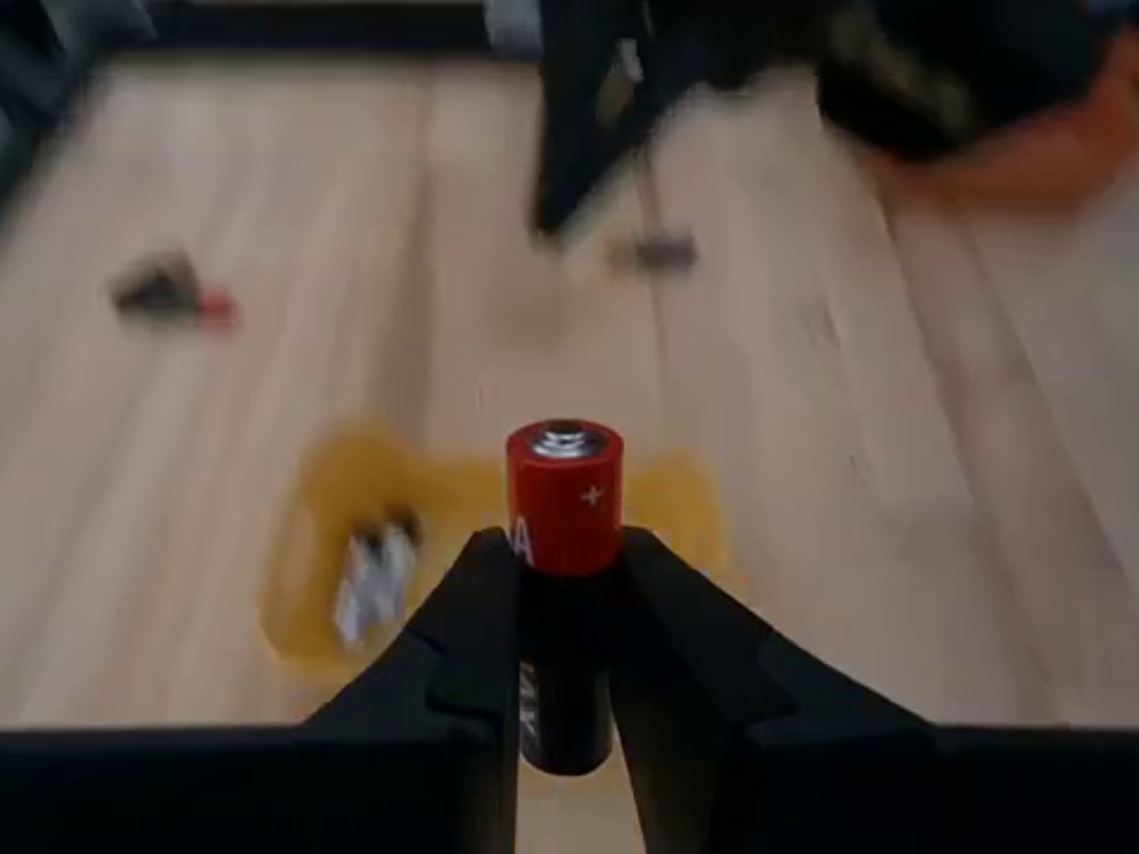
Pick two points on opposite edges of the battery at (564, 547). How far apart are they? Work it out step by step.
Actual size ≈ 4.5 cm
Opposite edges: (564, 421), (564, 772)
Size in the image = 772 − 421 = 351 px
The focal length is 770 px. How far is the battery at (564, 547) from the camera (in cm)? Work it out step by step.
Depth = focal length × actual size ÷ size in the image = 770 × 4.5 ÷ 351 = 9.9 cm
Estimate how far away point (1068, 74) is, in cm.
16.6
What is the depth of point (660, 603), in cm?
8.0
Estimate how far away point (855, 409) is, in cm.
36.7
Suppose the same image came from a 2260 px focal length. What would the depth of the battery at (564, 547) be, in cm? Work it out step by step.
Depth = focal length × actual size ÷ size in the image = 2260 × 4.5 ÷ 351 = 29.0 cm
